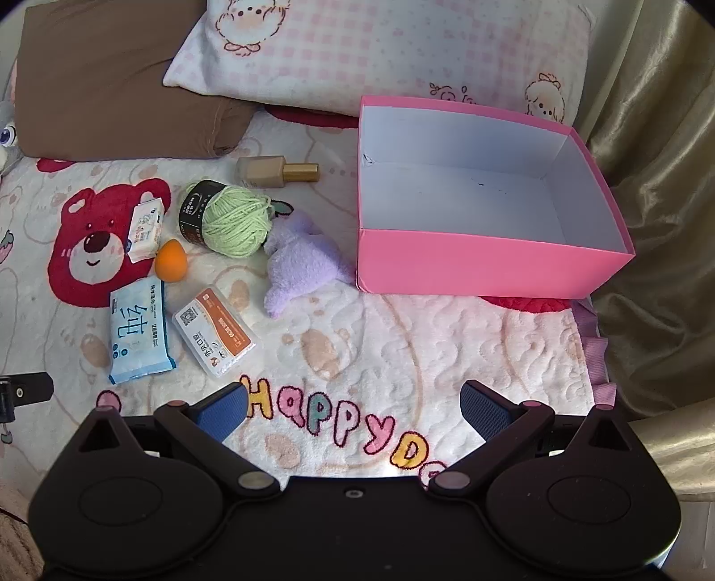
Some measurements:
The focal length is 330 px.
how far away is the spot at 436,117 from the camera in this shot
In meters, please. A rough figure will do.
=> 0.34 meters
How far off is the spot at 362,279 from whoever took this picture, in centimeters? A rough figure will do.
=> 32 centimeters
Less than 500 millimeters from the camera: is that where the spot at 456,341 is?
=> Yes
